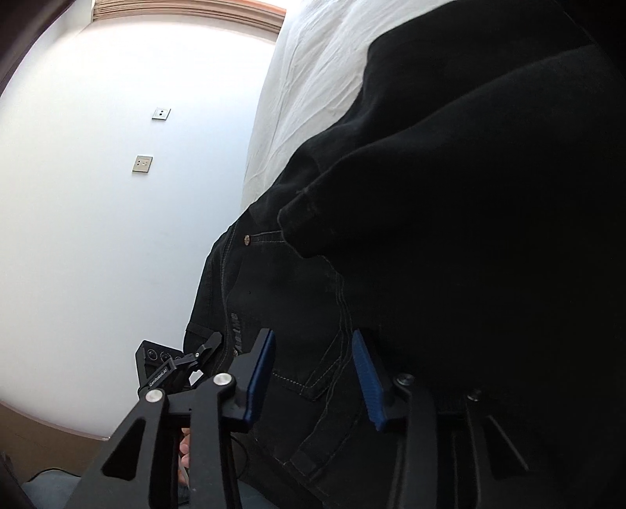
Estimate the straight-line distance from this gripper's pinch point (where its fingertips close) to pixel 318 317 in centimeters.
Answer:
2.2

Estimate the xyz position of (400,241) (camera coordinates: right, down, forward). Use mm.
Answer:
(37, -13, 98)

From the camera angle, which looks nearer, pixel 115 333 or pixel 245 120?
pixel 115 333

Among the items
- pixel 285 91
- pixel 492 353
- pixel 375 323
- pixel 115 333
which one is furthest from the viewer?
pixel 115 333

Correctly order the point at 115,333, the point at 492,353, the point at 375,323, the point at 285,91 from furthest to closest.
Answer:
the point at 115,333, the point at 285,91, the point at 375,323, the point at 492,353

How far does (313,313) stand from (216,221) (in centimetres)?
104.6

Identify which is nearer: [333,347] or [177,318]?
[333,347]

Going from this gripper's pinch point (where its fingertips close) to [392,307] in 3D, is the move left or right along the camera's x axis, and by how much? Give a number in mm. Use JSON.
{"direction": "right", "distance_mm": 35}

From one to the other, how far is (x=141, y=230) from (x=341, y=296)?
1.086 m

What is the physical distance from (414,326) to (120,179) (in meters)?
1.269

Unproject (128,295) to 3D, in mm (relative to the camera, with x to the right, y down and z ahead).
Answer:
(-804, 104, 817)

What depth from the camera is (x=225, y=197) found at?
3.564 ft

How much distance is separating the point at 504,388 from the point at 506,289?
0.038 meters

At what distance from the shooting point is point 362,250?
0.114 meters

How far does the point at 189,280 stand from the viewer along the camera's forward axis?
0.971m

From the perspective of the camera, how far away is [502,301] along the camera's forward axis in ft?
0.211

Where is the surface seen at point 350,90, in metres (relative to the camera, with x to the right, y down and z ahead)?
(0.027, -0.135, 0.142)

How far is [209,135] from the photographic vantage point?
104.9 cm

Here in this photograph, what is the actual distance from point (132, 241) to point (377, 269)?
111.0cm

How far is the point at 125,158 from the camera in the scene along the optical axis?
808 mm

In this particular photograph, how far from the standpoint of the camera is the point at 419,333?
0.094 m

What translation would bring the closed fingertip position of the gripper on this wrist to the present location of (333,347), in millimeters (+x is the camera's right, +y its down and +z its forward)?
(10, 9, 9)

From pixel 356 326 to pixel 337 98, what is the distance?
170 mm

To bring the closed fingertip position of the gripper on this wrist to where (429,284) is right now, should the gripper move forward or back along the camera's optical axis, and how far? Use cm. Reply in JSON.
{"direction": "back", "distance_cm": 4.0}

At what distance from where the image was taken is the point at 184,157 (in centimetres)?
97.7

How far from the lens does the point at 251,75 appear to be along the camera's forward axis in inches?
47.22
